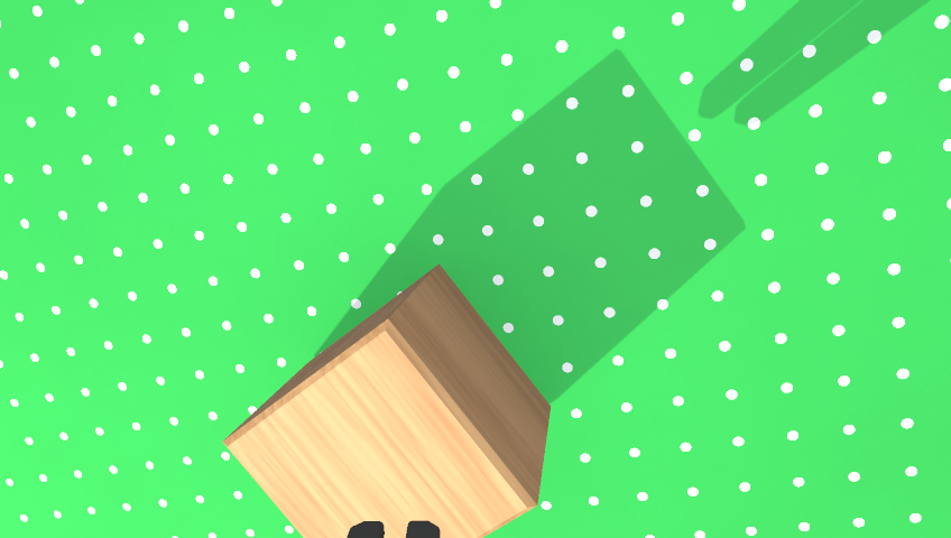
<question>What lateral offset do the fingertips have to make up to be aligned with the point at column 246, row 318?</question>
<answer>left 4.8 centimetres</answer>
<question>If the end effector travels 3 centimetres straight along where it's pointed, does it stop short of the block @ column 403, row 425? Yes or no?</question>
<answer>no</answer>
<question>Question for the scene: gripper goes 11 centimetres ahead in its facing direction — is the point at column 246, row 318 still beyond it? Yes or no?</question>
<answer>no</answer>
